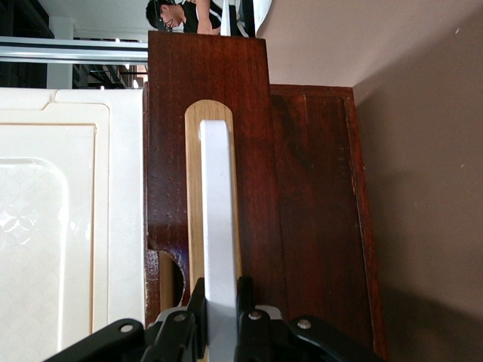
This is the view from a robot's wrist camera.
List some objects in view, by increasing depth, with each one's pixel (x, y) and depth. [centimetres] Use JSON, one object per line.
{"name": "wooden board", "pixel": [186, 69], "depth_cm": 17.6}
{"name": "wooden board", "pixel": [330, 271], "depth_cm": 26.1}
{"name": "dark brown wooden cabinet", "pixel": [307, 241], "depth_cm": 26.2}

